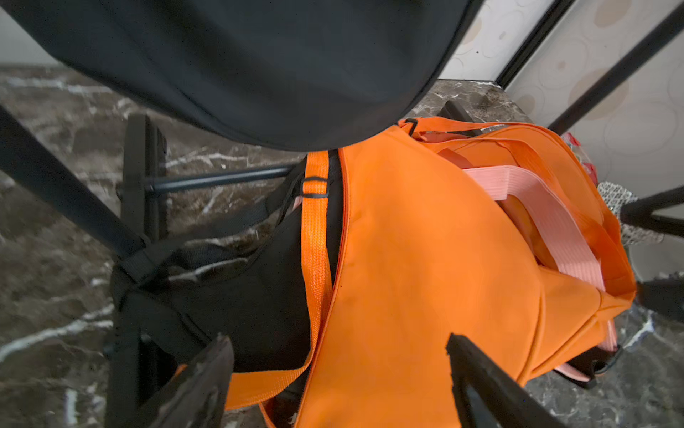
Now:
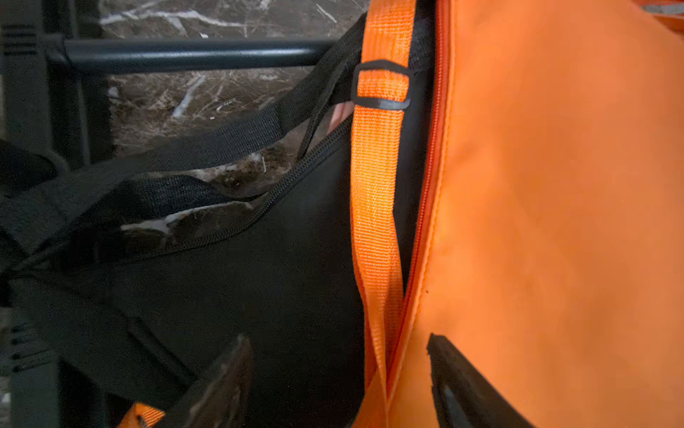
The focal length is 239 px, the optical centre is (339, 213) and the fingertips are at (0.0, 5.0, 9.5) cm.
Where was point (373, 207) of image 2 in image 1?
[314, 247]
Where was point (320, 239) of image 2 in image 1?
[286, 268]
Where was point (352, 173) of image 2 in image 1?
[302, 230]
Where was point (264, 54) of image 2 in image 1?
[258, 174]
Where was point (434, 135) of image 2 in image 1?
[344, 208]
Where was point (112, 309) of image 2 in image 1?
[173, 310]
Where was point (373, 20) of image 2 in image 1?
[310, 158]
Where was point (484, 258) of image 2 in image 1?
[368, 265]
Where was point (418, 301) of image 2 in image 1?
[336, 291]
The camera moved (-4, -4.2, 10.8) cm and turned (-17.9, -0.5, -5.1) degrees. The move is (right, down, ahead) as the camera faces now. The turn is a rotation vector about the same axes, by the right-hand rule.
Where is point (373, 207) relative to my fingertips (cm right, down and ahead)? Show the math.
Match in image 1: (314, 247)
Lens distortion: small
Without the rotation = (314, 247) rotated by (17.9, 0.5, 5.1) degrees = (316, 170)
Disparity in x = 316 - 373 = -57 px
Pixels from centre = 316 - 339 = -23 px
Depth = (focal length * move right - pixels from centre * move ahead) / disparity = (239 * (-4) - (-23) * 10.8) / (-57) = (-956 - (-248.4)) / (-57) = -707.6 / (-57) = 12.4 cm
Right of the camera = (x - centre x) * depth / focal length = (373 - 339) * 12.4 / 239 = 1.8 cm
Down from the camera = (y - centre y) * depth / focal length = (207 - 213) * 12.4 / 239 = -0.3 cm
From the fingertips = (right, down, depth) - fingertips = (1.8, -0.3, 12.4) - (0.0, 5.0, 9.5) = (1.8, -5.3, 2.9) cm
Between the fingers? no
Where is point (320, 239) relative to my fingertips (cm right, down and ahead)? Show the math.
Match in image 1: (286, 268)
Lens distortion: small, but non-square pixels can throw off triangulation
Depth by eye ~ 13.2 cm
Right of the camera = (x - centre x) * depth / focal length = (320 - 339) * 13.2 / 239 = -1.0 cm
Down from the camera = (y - centre y) * depth / focal length = (239 - 213) * 13.2 / 239 = 1.4 cm
From the fingertips = (right, down, depth) - fingertips = (-1.0, 1.4, 13.2) - (0.0, 5.0, 9.5) = (-1.0, -3.6, 3.7) cm
Between the fingers? no
